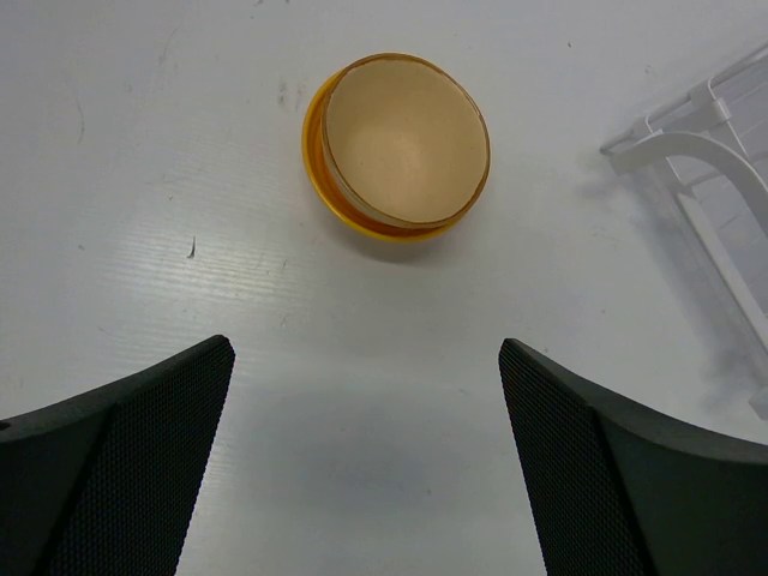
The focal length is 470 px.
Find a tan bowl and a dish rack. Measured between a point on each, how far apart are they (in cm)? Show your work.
Tan bowl: at (403, 135), depth: about 34.0 cm
Dish rack: at (700, 149), depth: about 27.2 cm
Difference across the image: about 17.3 cm
Depth difference = 34.0 - 27.2 = 6.8 cm
Distance = sqrt(difference across the image^2 + depth difference^2) = sqrt(17.3^2 + 6.8^2) = 18.6 cm
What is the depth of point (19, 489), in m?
0.064
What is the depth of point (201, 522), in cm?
30.7
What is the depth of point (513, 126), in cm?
39.0
